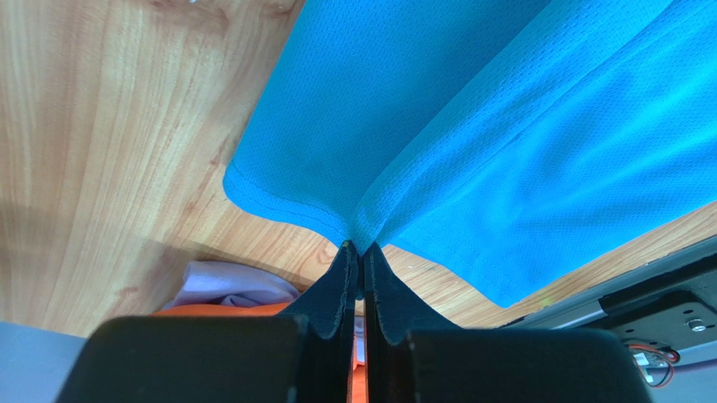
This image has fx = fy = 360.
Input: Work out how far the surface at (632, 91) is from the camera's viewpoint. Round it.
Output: around 13 centimeters
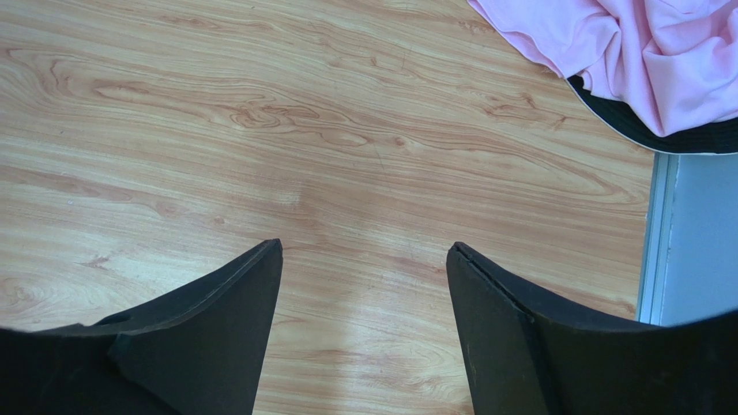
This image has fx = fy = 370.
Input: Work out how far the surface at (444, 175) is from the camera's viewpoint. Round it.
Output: around 36 centimeters
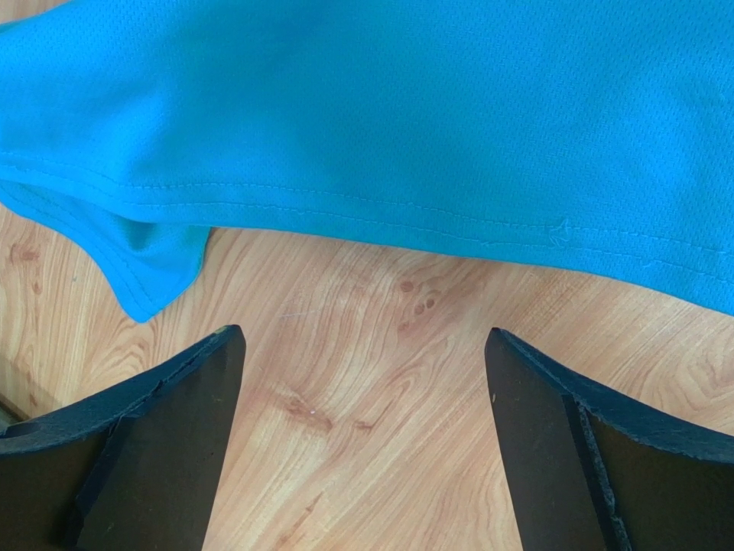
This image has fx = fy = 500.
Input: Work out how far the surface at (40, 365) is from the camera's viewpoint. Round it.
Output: around 31 centimeters
